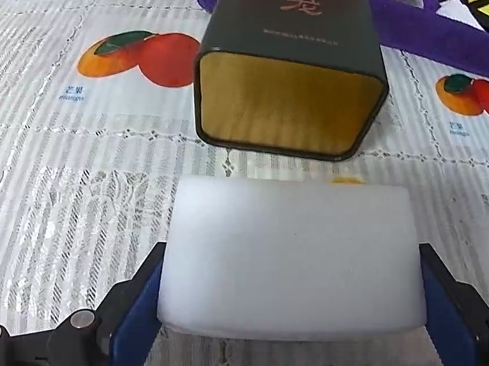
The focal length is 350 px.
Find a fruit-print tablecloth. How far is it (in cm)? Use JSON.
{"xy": [13, 113], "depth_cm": 15.8}
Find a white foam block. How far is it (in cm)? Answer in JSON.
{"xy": [294, 260], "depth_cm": 9.2}
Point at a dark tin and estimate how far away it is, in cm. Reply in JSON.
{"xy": [294, 62], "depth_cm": 13.0}
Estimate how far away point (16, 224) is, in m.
0.126
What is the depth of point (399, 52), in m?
0.255
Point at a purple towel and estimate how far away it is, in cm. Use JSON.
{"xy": [418, 27], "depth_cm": 24.0}
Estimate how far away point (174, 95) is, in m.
0.188
